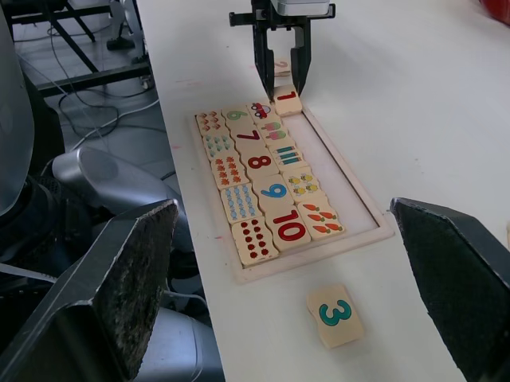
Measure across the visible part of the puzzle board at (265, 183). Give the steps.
Real size ≈ 13.0 cm
Endpoints: (209, 201), (343, 160)
Size in the image = √((343 - 209)² + (201 - 160)²) = 140 px
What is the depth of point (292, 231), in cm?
24.0
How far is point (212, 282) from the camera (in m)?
0.218
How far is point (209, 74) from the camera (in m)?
0.390
